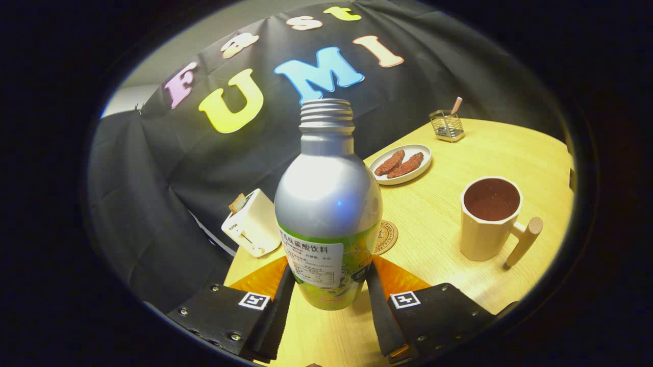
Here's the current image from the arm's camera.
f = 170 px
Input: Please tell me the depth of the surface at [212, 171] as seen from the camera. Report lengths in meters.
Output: ~0.645 m.
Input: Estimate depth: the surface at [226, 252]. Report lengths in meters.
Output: ~0.806 m.
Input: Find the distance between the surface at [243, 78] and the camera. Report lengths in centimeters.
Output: ~51.0 cm.
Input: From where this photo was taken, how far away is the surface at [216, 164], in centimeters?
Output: ~63.9 cm.
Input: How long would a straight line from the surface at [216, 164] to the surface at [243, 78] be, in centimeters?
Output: ~48.5 cm.
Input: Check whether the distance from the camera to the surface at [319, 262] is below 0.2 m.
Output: Yes.
